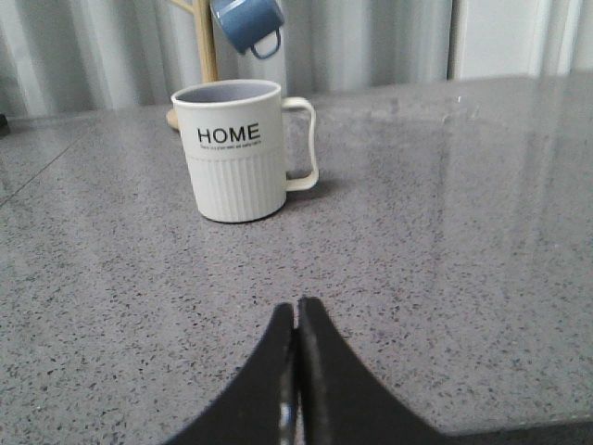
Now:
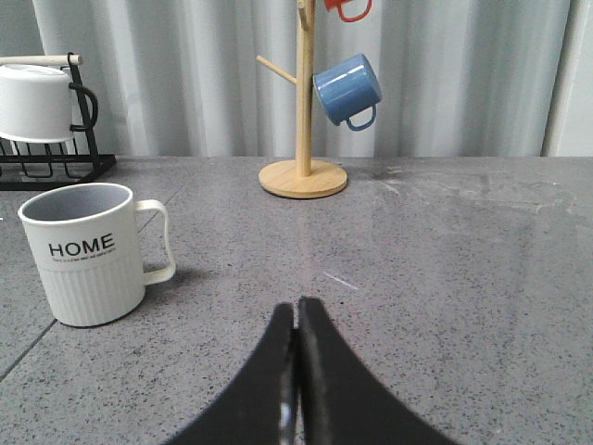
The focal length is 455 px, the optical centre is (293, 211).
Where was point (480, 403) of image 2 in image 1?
[390, 266]
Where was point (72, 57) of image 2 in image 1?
out of view
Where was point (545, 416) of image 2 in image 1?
[452, 268]
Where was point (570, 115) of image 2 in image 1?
[469, 36]
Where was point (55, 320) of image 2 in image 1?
out of view
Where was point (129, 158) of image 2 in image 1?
[23, 118]
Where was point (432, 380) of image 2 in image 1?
[344, 255]
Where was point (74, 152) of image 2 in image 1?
out of view
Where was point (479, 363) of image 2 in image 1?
[389, 237]
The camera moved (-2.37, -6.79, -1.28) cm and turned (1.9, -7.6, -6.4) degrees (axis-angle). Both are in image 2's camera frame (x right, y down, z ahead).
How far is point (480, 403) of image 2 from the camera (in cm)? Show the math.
Match in image 1: (390, 266)
Lens distortion: small
With the camera's turn undone = (390, 266) rotated by (-1.9, 7.6, 6.4) degrees = (448, 298)
Shift in y = 298 − 403 = -105 px
Pixels from centre = 298 − 211 = 87 px
Depth = (focal length × move down − pixels from centre × move ahead) ÷ shift = (455 × (-6.79) − 87 × (-1.28)) ÷ (-105) = (-3089.45 − (-111.36)) ÷ (-105) = -2978.09 ÷ (-105) = 28.4 cm
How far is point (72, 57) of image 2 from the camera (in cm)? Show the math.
Match in image 1: out of view, so can't triangulate
Estimated depth ≈ 62.3 cm
